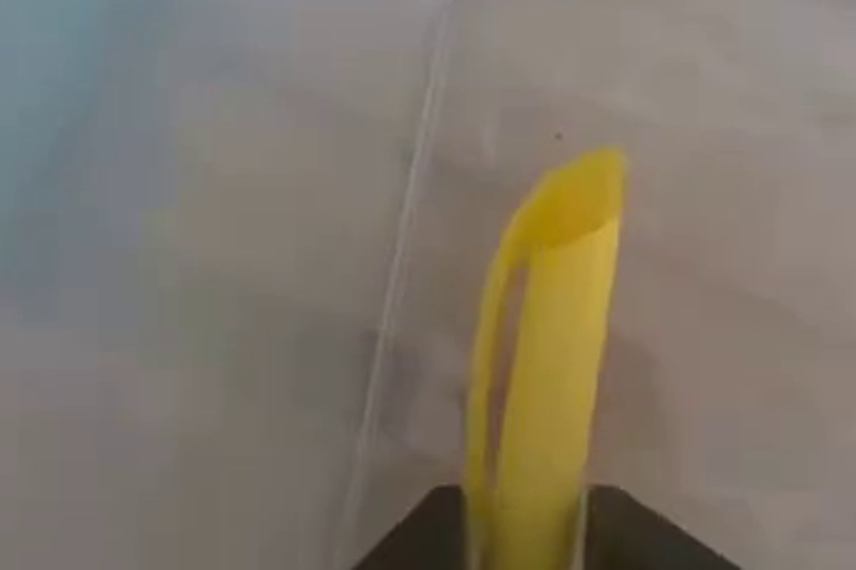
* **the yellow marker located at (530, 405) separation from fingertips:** 2 centimeters.
